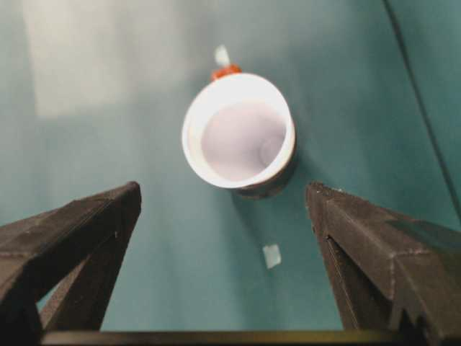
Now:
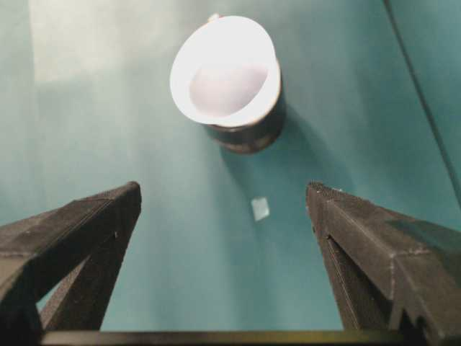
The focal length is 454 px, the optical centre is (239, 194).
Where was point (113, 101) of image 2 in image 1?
[119, 139]
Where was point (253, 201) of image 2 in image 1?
[265, 247]
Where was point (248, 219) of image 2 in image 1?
[259, 266]
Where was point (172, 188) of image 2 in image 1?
[182, 232]
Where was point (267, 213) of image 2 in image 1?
[279, 260]
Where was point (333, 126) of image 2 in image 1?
[345, 171]
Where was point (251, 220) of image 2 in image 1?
[262, 266]
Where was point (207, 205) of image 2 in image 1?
[218, 250]
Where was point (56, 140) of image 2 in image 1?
[61, 178]
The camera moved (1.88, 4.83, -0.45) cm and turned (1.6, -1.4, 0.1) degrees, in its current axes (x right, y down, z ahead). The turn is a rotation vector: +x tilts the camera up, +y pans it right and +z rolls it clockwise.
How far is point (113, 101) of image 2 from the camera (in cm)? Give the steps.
Match in image 1: (119, 139)
Lens distortion: small
With the camera's turn undone = (119, 139) rotated by (-1.6, 1.4, -0.1) degrees = (131, 152)
Disparity in y = 152 - 101 = 51 px
Pixels from centre = 152 - 194 = -42 px
Depth = (focal length * move down - pixels from centre * move ahead) / disparity = (454 * 4.83 - (-42) * (-0.45)) / 51 = (2192.82 - 18.9) / 51 = 2173.92 / 51 = 42.6 cm
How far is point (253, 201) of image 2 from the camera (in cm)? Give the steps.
Match in image 1: (265, 247)
Lens distortion: small
With the camera's turn undone = (265, 247) rotated by (-1.6, 1.4, -0.1) degrees = (276, 260)
Disparity in y = 260 - 201 = 59 px
Pixels from centre = 260 - 194 = 66 px
Depth = (focal length * move down - pixels from centre * move ahead) / disparity = (454 * 4.83 - 66 * (-0.45)) / 59 = (2192.82 - (-29.7)) / 59 = 2222.52 / 59 = 37.7 cm
